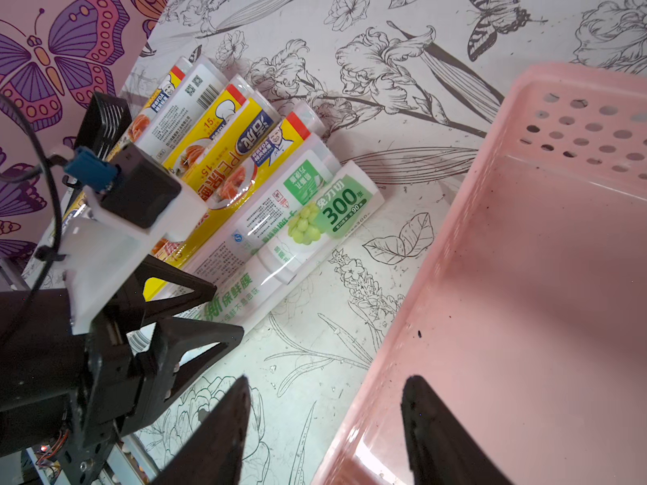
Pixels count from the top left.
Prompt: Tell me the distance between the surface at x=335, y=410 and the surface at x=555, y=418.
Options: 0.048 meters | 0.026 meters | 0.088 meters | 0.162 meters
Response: 0.162 meters

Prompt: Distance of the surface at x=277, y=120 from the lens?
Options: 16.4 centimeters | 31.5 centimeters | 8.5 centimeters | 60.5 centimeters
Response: 31.5 centimeters

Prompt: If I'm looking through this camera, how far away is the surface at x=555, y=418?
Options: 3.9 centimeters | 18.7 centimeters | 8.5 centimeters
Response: 18.7 centimeters

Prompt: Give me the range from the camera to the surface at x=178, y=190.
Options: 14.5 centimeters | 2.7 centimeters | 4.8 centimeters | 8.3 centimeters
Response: 14.5 centimeters

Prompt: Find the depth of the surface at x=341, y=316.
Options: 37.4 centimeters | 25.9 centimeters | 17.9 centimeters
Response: 25.9 centimeters

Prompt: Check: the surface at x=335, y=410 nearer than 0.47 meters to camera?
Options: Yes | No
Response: Yes

